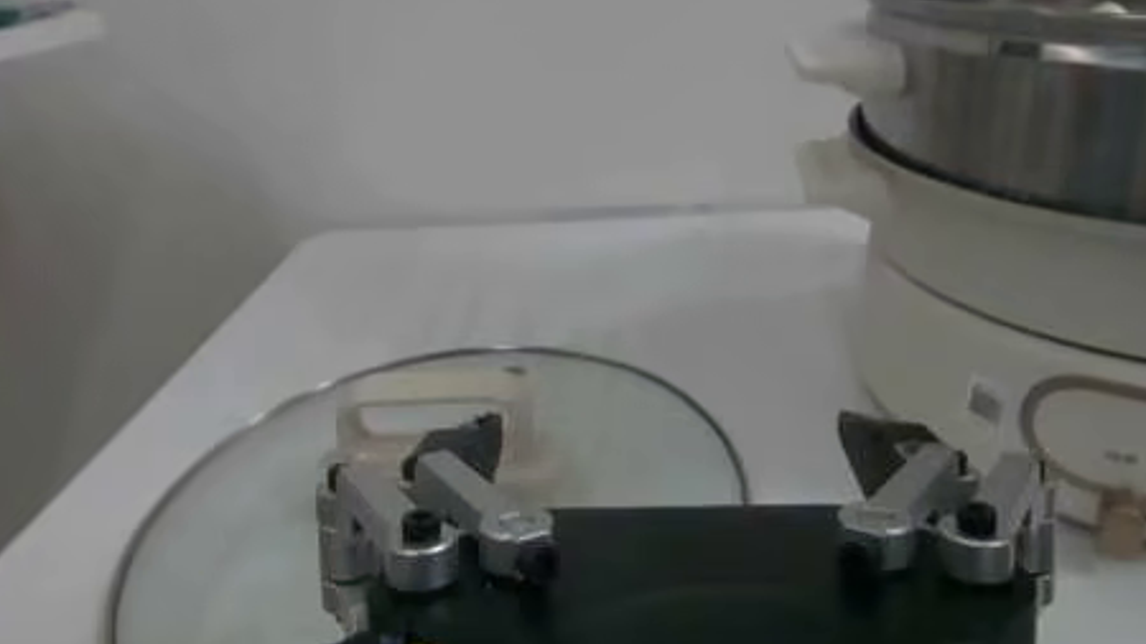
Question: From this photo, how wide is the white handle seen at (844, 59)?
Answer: ~1.9 inches

